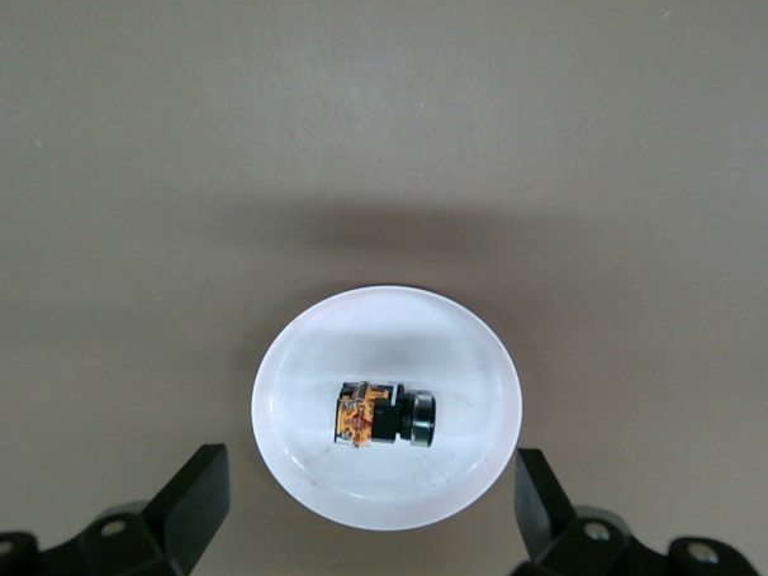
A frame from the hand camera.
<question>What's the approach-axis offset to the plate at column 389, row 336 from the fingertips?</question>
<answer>18.0 centimetres.</answer>
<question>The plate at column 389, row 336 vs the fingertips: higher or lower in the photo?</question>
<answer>Higher.</answer>
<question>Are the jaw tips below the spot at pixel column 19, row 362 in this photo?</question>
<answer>Yes.</answer>
